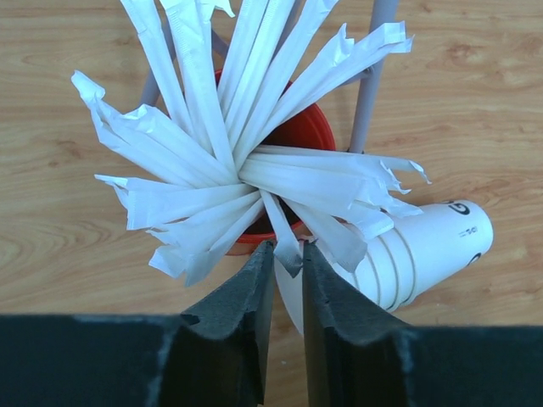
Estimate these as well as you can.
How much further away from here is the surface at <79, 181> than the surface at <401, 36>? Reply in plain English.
In this image, the surface at <79, 181> is behind the surface at <401, 36> by roughly 17.2 centimeters.

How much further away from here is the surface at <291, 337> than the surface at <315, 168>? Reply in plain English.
In this image, the surface at <291, 337> is behind the surface at <315, 168> by roughly 16.5 centimeters.

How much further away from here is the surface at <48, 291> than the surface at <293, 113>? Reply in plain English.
In this image, the surface at <48, 291> is behind the surface at <293, 113> by roughly 9.9 centimeters.

